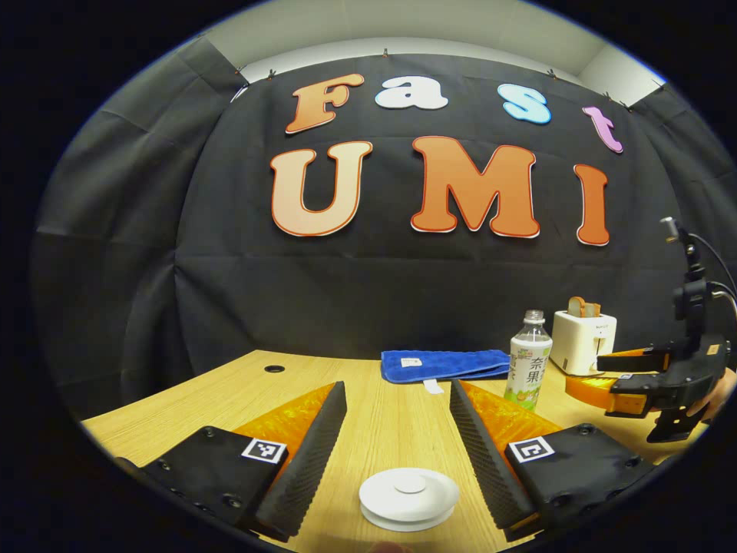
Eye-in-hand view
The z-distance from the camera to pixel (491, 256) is 579 millimeters.
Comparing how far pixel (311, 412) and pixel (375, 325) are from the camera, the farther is pixel (375, 325).
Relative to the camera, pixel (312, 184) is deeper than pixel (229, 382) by 214 millimeters.
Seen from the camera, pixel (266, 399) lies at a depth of 395 millimeters.
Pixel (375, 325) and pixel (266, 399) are 365 millimeters apart.
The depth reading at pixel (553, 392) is 342 millimeters.
